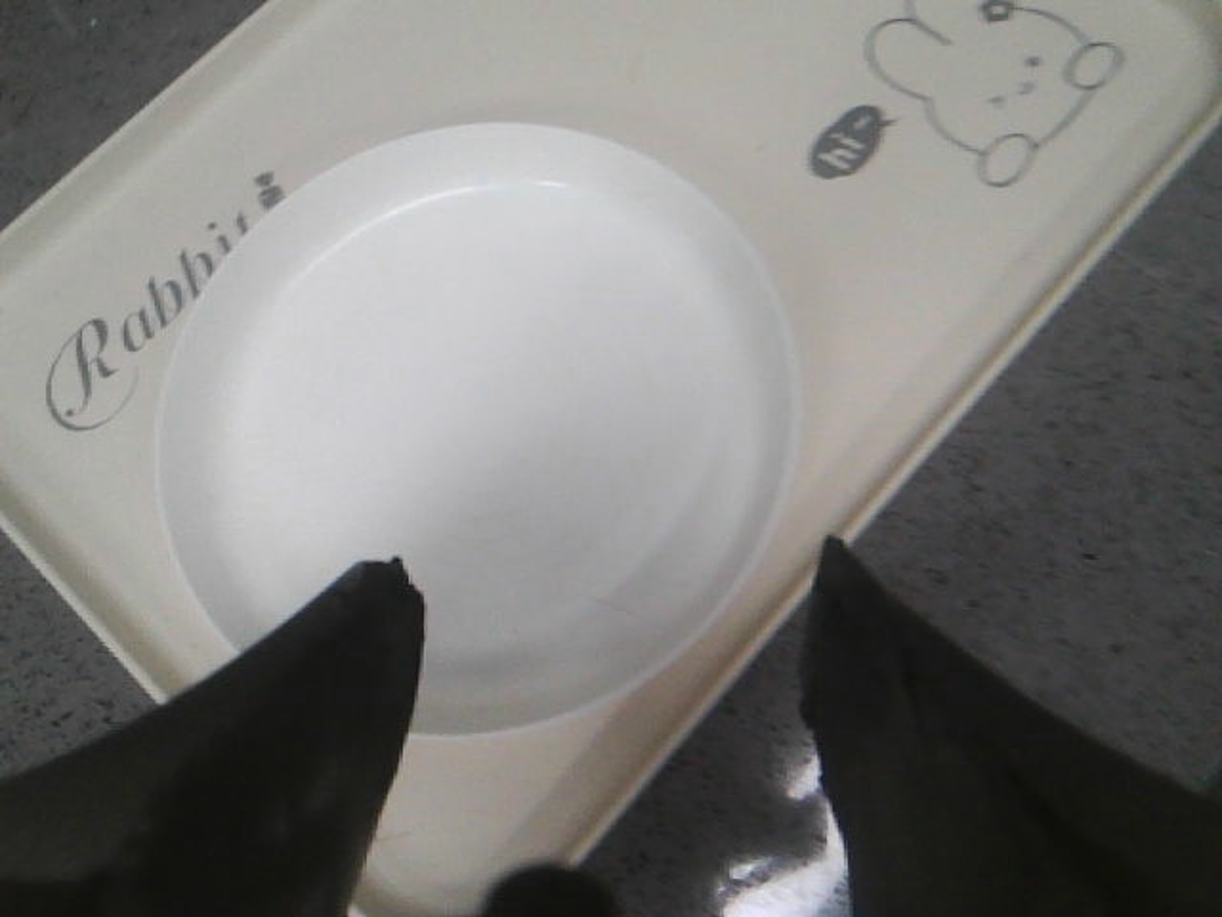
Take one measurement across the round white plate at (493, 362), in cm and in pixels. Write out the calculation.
True size ≈ 18.1 cm
Edges: (205, 292), (759, 549)
Size in the image = √((759 - 205)² + (549 - 292)²) = 611 px
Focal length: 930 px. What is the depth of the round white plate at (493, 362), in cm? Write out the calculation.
Depth = focal length × true size / size in the image = 930 × 18.1 / 611 = 27.5 cm
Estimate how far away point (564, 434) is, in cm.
28.3
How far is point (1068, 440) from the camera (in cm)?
27.9
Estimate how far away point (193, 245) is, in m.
0.310
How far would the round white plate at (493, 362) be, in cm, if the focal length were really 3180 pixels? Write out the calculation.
Depth = focal length × true size / size in the image = 3180 × 18.1 / 611 = 94.2 cm
